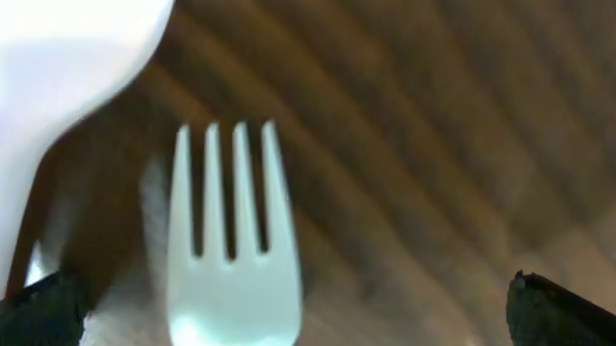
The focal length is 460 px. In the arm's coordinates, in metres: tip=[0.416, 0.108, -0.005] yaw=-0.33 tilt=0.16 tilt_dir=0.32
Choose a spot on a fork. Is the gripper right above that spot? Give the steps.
Fork: at (235, 297)
Going straight down, the gripper lands at: (286, 301)
Gap right in the image: about -0.010 m
Gap up in the image: about 0.004 m
Image right, in the arm's axes = (cos(yaw), sin(yaw)) = (cos(-0.33), sin(-0.33)) = (0.946, -0.324)
Image up, in the arm's axes = (-sin(yaw), cos(yaw)) = (0.324, 0.946)
Move = gap right * image right + gap up * image up = -0.010 * (0.946, -0.324) + 0.004 * (0.324, 0.946) = (-0.008, 0.007) m
Goal = tip + move = (0.416, 0.108) + (-0.008, 0.007) = (0.408, 0.115) m
Length of the move = sqrt((-0.008)^2 + 0.007^2) = 0.011 m
Lined up (within 0.02 m)? 0.011 < 0.02, so yes
